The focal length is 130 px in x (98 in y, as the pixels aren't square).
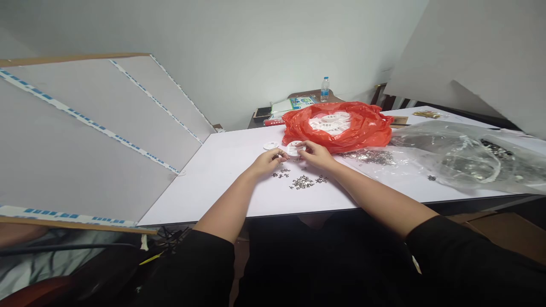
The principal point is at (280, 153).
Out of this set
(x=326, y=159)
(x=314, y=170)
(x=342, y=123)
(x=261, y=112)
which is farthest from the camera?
(x=261, y=112)

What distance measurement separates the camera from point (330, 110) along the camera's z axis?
1.965 feet

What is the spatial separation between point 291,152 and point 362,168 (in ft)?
0.743

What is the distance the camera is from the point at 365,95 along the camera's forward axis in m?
1.279

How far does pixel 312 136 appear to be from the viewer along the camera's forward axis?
404 mm

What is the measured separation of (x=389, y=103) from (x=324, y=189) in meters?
1.602

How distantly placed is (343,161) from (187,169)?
598 mm

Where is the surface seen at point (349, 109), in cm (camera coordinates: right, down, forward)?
(32.7, -27.4, 63.3)

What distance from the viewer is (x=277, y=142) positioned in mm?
588

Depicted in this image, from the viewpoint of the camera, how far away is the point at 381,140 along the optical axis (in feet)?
1.417

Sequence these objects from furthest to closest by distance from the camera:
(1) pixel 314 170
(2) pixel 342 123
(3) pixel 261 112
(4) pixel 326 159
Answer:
(3) pixel 261 112 → (2) pixel 342 123 → (1) pixel 314 170 → (4) pixel 326 159

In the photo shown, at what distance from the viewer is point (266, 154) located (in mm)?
368

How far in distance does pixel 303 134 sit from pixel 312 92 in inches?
46.67

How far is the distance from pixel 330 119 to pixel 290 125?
17.2cm

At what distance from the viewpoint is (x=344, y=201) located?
13.10 inches

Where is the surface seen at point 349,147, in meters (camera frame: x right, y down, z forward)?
(0.225, -0.022, 0.436)

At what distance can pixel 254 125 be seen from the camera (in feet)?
3.588

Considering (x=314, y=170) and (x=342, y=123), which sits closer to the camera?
(x=314, y=170)

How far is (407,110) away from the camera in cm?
69.3

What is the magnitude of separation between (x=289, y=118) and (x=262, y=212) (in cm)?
46.9

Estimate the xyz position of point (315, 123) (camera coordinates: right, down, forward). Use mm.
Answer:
(147, -167, 572)
